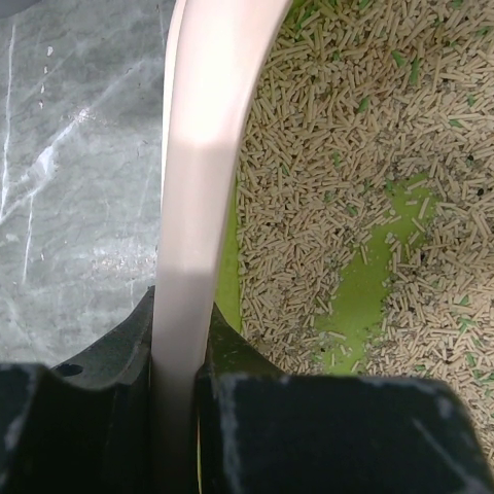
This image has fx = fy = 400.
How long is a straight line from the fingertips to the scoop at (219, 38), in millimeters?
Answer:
I estimate 101 mm.
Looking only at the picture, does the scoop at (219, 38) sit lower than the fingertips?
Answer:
No.
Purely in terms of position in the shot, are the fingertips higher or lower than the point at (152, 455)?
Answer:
In the shot, the fingertips appear higher than the point at (152, 455).
